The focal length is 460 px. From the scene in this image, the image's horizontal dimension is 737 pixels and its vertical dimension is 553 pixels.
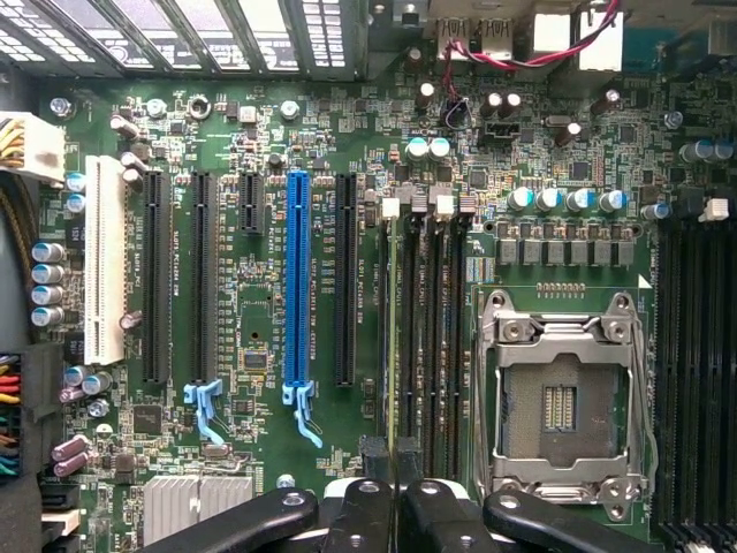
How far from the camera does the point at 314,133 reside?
0.200 meters

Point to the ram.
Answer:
[392,380]

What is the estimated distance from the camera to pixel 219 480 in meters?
0.196

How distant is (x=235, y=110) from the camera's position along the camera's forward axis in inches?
7.81

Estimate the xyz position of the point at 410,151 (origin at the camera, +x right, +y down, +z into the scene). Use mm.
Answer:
(18, -55, 192)

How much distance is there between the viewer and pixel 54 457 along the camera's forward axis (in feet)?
0.617

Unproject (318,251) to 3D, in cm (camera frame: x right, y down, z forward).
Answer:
(-2.2, -1.3, 20.0)

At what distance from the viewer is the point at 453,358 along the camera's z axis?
199 mm

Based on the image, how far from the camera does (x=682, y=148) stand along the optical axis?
0.663 feet

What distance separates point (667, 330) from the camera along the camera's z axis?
20.0cm

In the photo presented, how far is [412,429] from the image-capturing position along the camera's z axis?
19.8 centimetres

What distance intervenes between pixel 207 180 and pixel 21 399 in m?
0.113

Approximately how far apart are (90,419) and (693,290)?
275mm

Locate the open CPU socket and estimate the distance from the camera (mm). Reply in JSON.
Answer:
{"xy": [564, 404], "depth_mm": 200}

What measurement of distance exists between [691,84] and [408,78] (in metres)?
0.128

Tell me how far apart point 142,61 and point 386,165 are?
11.0 cm
